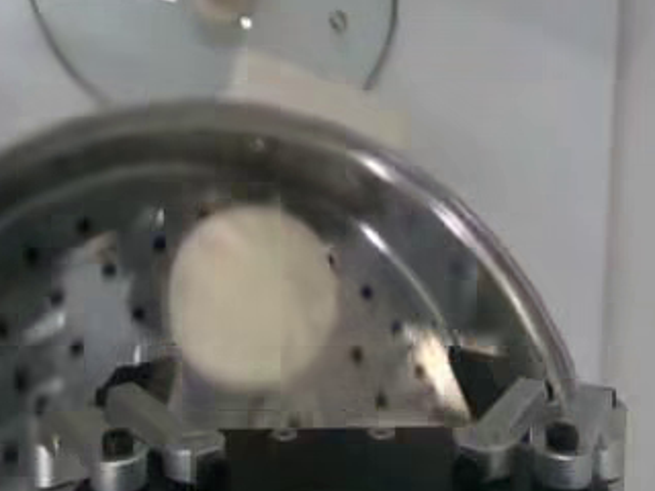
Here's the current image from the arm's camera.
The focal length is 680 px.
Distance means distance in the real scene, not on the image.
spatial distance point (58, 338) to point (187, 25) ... 27.9 cm
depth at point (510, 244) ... 52.2 cm
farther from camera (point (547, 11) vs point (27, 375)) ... point (547, 11)
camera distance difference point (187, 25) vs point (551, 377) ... 18.3 cm
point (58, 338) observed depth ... 27.2 cm
